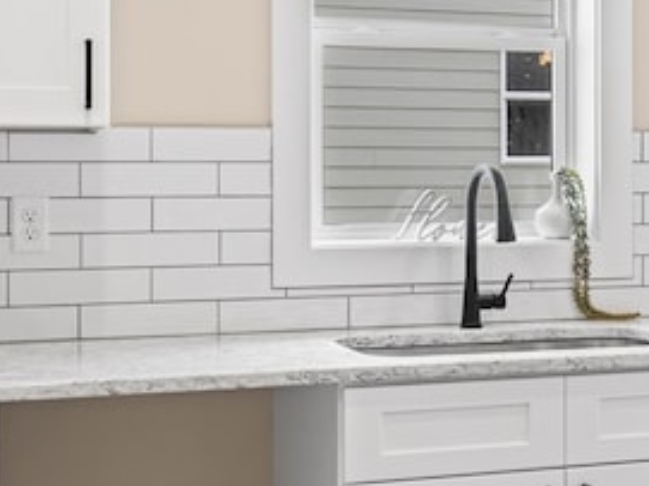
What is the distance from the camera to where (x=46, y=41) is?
2979 millimetres

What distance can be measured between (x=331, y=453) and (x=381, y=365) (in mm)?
204

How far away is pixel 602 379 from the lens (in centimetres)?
298

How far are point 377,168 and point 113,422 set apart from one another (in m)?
0.87

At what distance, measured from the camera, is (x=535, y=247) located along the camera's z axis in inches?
142

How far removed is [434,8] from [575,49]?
1.29 ft

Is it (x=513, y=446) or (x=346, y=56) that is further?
(x=346, y=56)

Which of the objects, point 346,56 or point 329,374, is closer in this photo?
point 329,374

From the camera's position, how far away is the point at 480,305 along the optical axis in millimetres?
3466

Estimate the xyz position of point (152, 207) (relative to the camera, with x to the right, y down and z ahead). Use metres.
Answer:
(-0.39, -0.08, 3.38)

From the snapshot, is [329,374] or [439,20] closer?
[329,374]

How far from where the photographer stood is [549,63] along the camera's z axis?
3.73 meters

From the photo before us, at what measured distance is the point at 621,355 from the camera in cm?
297

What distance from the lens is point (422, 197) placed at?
11.9 feet

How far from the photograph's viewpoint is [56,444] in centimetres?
335

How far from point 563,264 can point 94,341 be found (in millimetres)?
1152

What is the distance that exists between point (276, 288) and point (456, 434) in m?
0.71

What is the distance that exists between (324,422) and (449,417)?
10.0 inches

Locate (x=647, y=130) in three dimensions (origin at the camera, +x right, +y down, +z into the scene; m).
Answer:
(0.83, -0.29, 3.69)

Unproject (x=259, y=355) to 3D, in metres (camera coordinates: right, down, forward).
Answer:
(-0.13, 0.23, 3.06)

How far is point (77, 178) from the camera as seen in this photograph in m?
3.33
